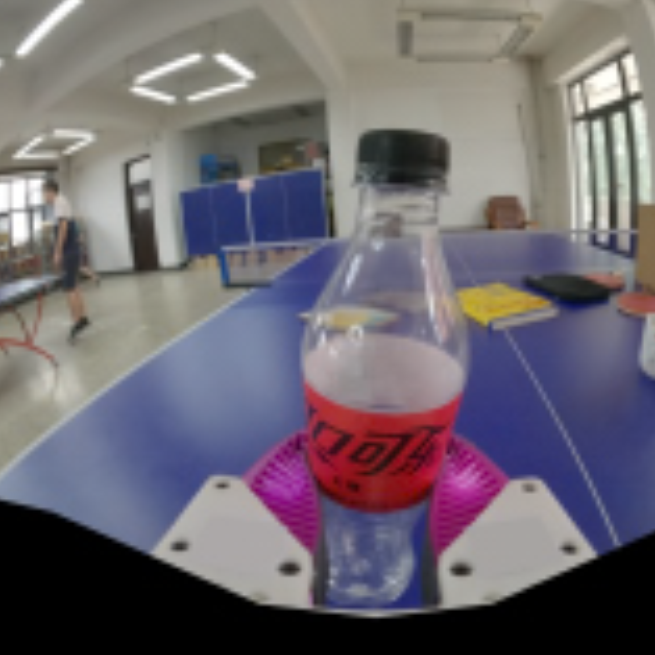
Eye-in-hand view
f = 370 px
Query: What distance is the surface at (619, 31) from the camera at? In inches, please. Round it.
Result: Roughly 75 inches from the viewpoint.
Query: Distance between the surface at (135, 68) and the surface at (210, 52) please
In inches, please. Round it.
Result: It's about 70 inches.
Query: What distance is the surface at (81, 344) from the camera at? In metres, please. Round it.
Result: Roughly 3.72 metres.
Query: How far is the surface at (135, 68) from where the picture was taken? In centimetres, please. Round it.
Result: Its depth is about 401 centimetres.
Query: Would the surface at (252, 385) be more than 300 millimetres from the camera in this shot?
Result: Yep.
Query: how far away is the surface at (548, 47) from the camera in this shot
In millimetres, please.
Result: 3838 millimetres or so.
